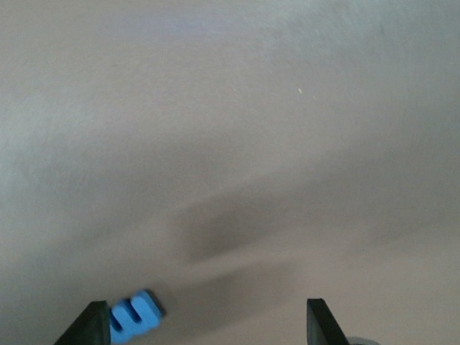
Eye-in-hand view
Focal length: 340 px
**How far should you strafe to line up with the small blue letter at (x=135, y=315)? Reply in plain English.**
The left-right offset of the small blue letter at (x=135, y=315) with respect to the end effector is 49mm to the left.

**After a 80mm push forward along its pointing axis, is the end effector still shy of the small blue letter at (x=135, y=315)? Return a boolean.**
false

